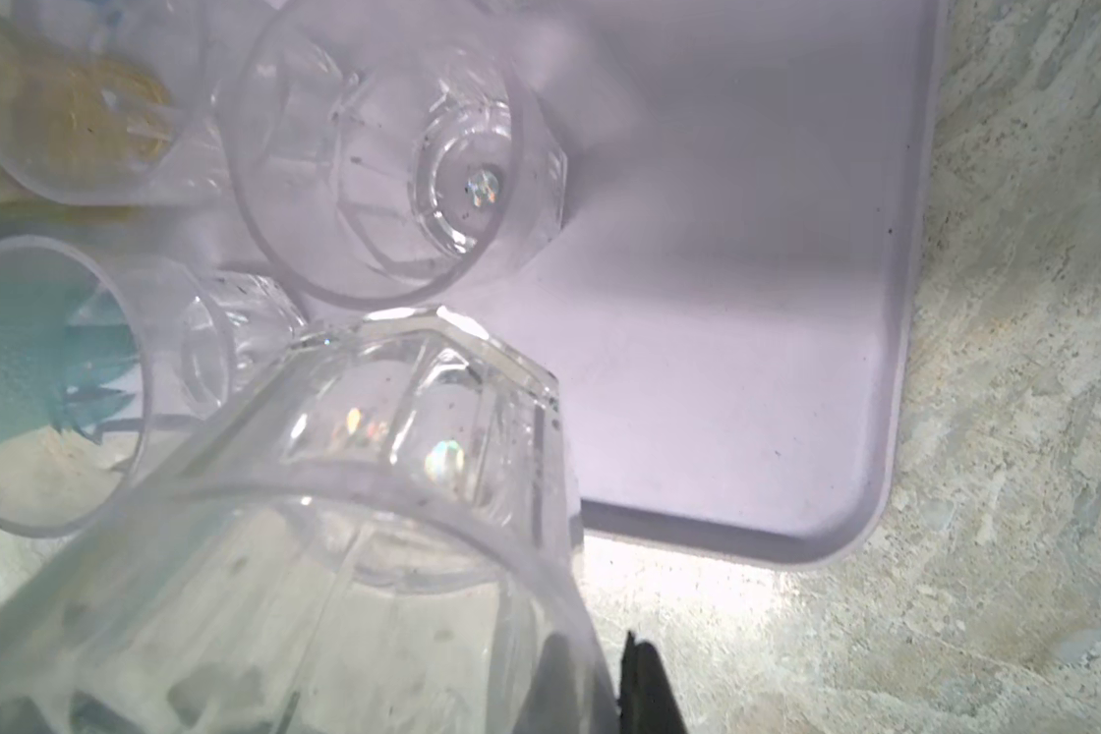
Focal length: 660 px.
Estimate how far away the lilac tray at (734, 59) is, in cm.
23.2
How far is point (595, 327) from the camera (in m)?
0.253
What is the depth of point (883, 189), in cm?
23.2
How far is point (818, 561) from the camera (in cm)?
22.8
